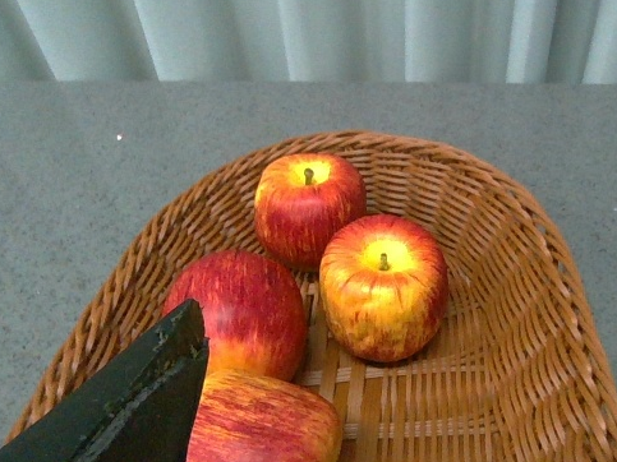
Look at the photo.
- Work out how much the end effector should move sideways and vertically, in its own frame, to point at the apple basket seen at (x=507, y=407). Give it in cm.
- 6.2 centimetres to the right, 14.0 centimetres down
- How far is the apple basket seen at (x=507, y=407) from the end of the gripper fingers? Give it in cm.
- 17.4 centimetres
